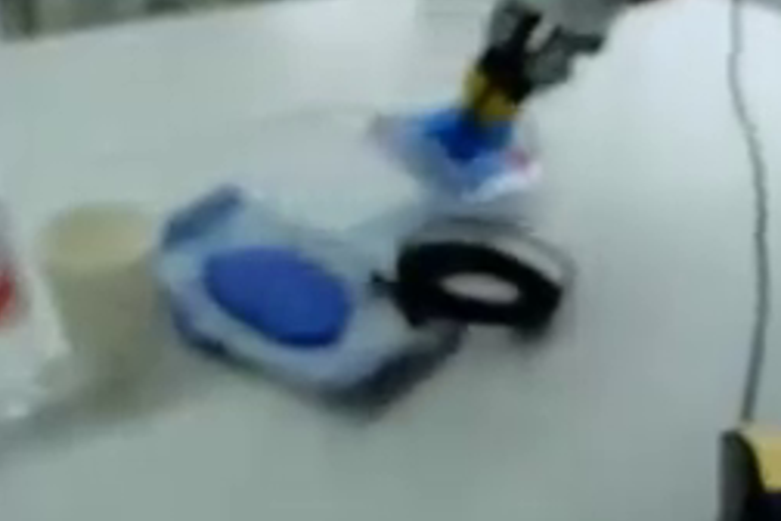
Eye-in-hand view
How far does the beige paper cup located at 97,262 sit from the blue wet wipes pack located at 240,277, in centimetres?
12.2 centimeters

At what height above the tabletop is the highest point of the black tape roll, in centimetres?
2.4 centimeters

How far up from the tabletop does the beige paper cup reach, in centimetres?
7.9 centimeters

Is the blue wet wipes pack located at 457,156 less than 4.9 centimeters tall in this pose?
no

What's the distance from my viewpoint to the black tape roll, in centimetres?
42.3 centimeters

